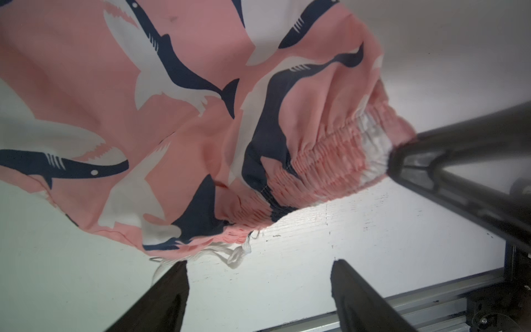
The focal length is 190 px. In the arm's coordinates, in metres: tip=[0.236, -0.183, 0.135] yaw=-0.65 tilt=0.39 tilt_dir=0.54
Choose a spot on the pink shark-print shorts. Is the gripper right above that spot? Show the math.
Pink shark-print shorts: pixel (189, 119)
Where the gripper would land: (246, 197)
Error right in the picture ≈ -0.060 m
Error up in the picture ≈ 0.082 m
Picture right, in the arm's axes = (cos(yaw), sin(yaw)) = (cos(-0.65), sin(-0.65)) = (0.796, -0.605)
Picture up, in the arm's axes = (-sin(yaw), cos(yaw)) = (0.605, 0.796)
Move = error right × picture right + error up × picture up = -0.060 × (0.796, -0.605) + 0.082 × (0.605, 0.796) = (0.002, 0.102) m
Goal = tip + move = (0.236, -0.183) + (0.002, 0.102) = (0.238, -0.081) m
Distance to move = √(0.002² + 0.102²) = 0.102 m
Lined up (within 0.02 m)? 0.102 ≥ 0.02, so no
